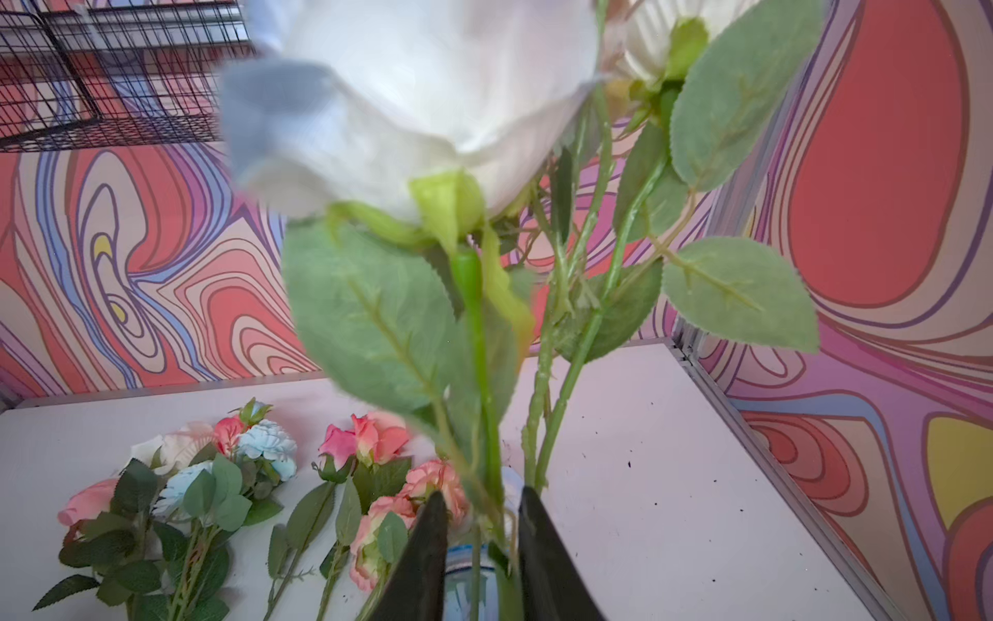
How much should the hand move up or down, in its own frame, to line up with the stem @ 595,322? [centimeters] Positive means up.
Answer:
2.4
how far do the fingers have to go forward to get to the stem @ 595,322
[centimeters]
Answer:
5.4
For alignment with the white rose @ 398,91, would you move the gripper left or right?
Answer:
left
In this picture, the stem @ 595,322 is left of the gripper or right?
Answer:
right
